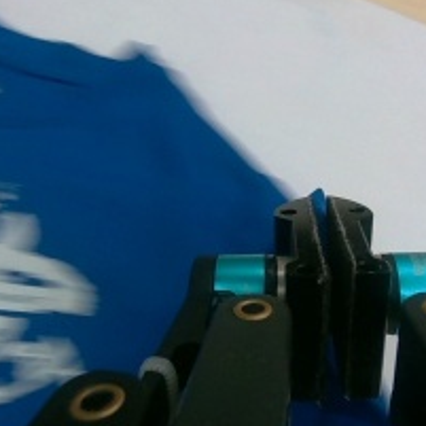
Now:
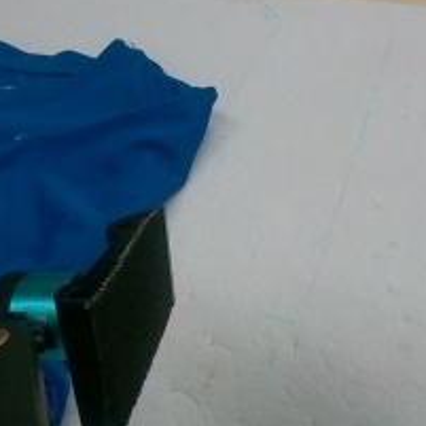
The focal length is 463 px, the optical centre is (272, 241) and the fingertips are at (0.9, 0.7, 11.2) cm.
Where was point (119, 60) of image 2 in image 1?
[146, 81]
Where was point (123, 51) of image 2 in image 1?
[148, 68]
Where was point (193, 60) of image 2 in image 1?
[238, 89]
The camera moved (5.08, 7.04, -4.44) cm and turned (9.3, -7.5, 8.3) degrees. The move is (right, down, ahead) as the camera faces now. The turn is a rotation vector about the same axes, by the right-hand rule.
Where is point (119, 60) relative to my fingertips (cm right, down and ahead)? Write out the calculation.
In image 1: (146, 81)
Lens distortion: small
With the camera's turn undone = (146, 81) rotated by (-9.3, 7.5, -8.3) degrees = (198, 178)
Disparity in y = 178 − 60 = 118 px
Pixels from centre = 178 − 241 = -63 px
Depth = (focal length × move down − pixels from centre × move ahead) ÷ disparity = (463 × 7.04 − (-63) × (-4.44)) ÷ 118 = (3259.52 − 279.72) ÷ 118 = 2979.8 ÷ 118 = 25.3 cm
Right of the camera = (x − centre x) × depth ÷ focal length = (119 − 272) × 25.3 ÷ 463 = -8.4 cm
Down from the camera = (y − centre y) × depth ÷ focal length = (60 − 241) × 25.3 ÷ 463 = -9.9 cm
Offset = (right, down, depth) − fingertips = (-8.4, -9.9, 25.3) − (0.9, 0.7, 11.2) = (-9.3, -10.6, 14.1) cm
Would the fingertips close on that exact spot? no
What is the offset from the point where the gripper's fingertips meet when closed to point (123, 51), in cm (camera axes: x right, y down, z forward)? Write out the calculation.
In image 1: (148, 68)
Lens distortion: small
With the camera's turn undone = (148, 68) rotated by (-9.3, 7.5, -8.3) degrees = (198, 167)
Disparity in y = 167 − 51 = 116 px
Pixels from centre = 167 − 241 = -74 px
Depth = (focal length × move down − pixels from centre × move ahead) ÷ disparity = (463 × 7.04 − (-74) × (-4.44)) ÷ 116 = (3259.52 − 328.56) ÷ 116 = 2930.96 ÷ 116 = 25.3 cm
Right of the camera = (x − centre x) × depth ÷ focal length = (123 − 272) × 25.3 ÷ 463 = -8.1 cm
Down from the camera = (y − centre y) × depth ÷ focal length = (51 − 241) × 25.3 ÷ 463 = -10.4 cm
Offset = (right, down, depth) − fingertips = (-8.1, -10.4, 25.3) − (0.9, 0.7, 11.2) = (-9.0, -11.1, 14.1) cm
Would the fingertips close on that exact spot? no
